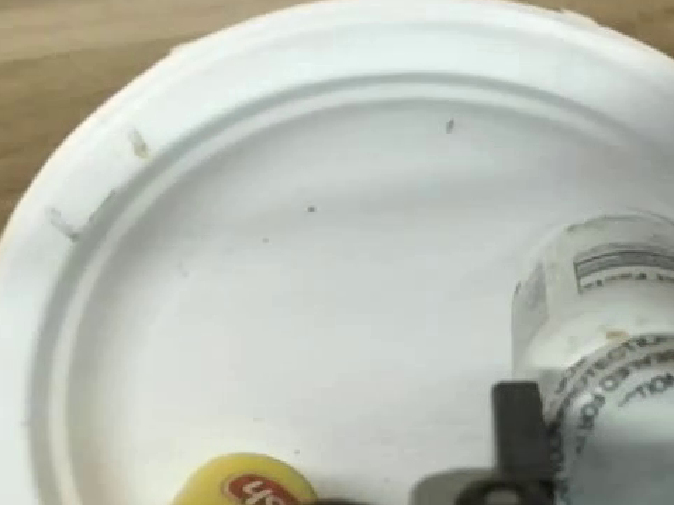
Measured in 3D, the distance from the surface at (127, 21) to the surface at (214, 370) is 85 mm.
The distance from the camera to the surface at (338, 425) is 261 mm.
Relative to the camera, the surface at (127, 21) sits at a depth of 240 mm.
The photo places the surface at (453, 249) at a depth of 240 mm.
The straight-line distance between the surface at (338, 425) and the surface at (453, 249) is 56 mm.
Seen from the camera, the surface at (246, 135) lies at a depth of 230 mm.
From the look of it, the surface at (214, 370) is 262 mm from the camera.
The scene depth at the surface at (0, 488) is 264 mm.
